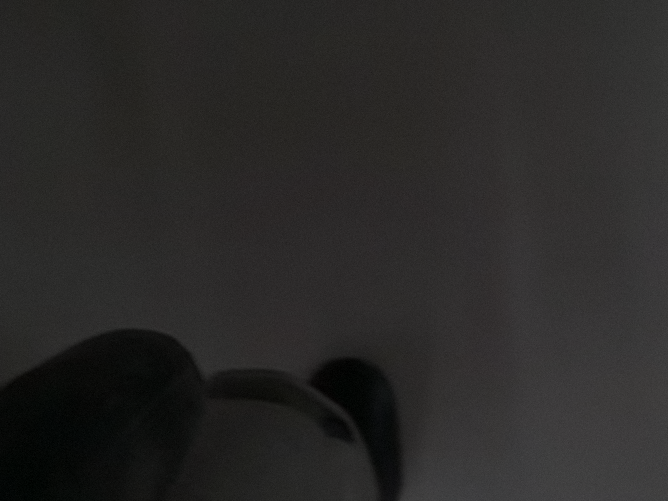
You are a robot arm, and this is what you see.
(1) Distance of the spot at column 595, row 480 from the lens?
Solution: 0.601m
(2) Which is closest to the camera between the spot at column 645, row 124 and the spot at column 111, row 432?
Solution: The spot at column 111, row 432
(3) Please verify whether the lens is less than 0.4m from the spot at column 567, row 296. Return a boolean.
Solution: False
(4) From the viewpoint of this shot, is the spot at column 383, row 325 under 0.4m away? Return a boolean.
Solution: False
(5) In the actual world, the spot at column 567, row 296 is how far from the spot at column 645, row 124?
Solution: 0.136m
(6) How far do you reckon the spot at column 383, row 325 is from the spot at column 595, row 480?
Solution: 0.184m
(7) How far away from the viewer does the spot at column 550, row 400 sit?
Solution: 0.607m
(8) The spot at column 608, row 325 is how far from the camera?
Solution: 0.607m
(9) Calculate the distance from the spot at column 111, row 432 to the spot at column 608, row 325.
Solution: 0.572m
